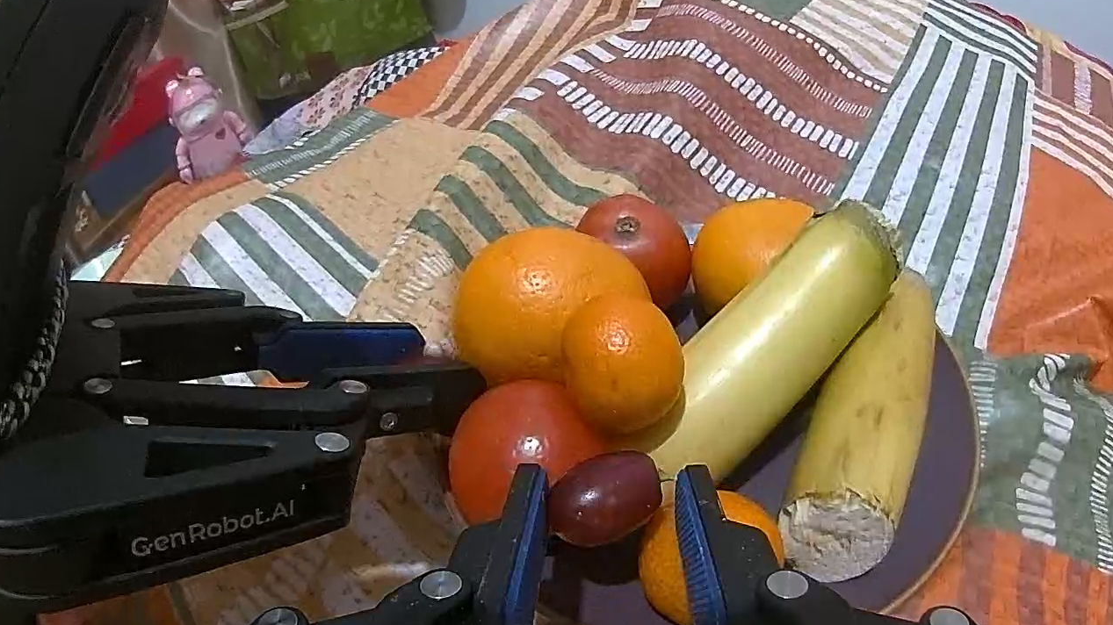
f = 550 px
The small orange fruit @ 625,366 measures 2.9 cm across.
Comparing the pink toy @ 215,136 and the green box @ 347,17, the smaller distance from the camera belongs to the pink toy.
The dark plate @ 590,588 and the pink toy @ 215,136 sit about 90.2 cm from each other.
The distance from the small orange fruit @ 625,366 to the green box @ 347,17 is 141.3 cm.
